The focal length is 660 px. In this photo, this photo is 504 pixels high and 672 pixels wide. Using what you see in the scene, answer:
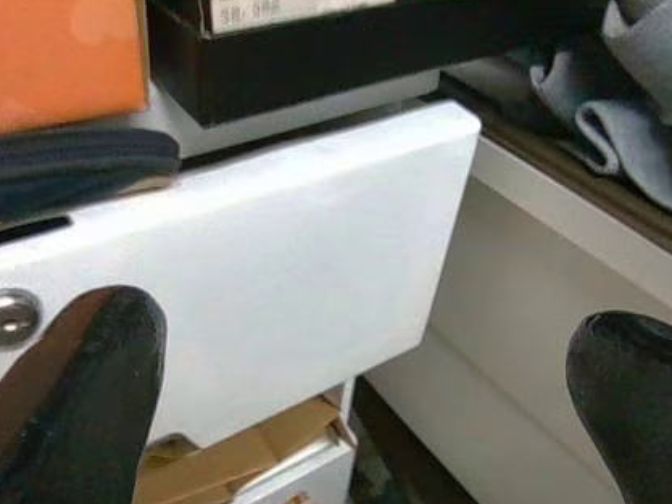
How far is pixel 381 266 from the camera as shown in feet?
1.04

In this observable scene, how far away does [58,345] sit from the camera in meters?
0.08

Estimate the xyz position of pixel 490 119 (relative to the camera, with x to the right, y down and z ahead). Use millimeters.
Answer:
(70, -59, 303)

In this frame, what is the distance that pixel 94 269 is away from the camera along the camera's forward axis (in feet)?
0.73

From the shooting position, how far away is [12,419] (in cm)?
6.4

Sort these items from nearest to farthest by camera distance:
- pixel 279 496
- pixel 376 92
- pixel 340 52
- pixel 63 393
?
pixel 63 393 < pixel 340 52 < pixel 376 92 < pixel 279 496

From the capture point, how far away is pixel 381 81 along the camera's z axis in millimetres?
253

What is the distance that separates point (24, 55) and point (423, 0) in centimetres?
13.0

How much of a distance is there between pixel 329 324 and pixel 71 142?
0.518ft

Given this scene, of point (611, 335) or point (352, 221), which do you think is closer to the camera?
point (611, 335)

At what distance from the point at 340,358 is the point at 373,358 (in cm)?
2.7

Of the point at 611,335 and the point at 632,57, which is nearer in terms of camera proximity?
the point at 611,335

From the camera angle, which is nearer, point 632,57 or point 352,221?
point 632,57

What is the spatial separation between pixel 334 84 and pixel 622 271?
0.13 m

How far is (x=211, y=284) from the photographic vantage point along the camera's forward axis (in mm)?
260

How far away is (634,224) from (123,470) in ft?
0.74

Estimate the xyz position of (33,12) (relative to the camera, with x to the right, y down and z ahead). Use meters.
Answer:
(-0.083, -0.065, 0.183)

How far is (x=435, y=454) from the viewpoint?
0.48 metres

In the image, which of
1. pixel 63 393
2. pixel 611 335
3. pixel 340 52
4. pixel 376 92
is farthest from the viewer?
pixel 376 92

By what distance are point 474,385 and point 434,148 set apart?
15.4 cm

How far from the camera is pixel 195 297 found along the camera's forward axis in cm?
25.9

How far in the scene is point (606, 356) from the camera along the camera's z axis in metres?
0.09

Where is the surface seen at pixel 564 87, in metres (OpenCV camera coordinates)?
(0.095, -0.068, 0.280)
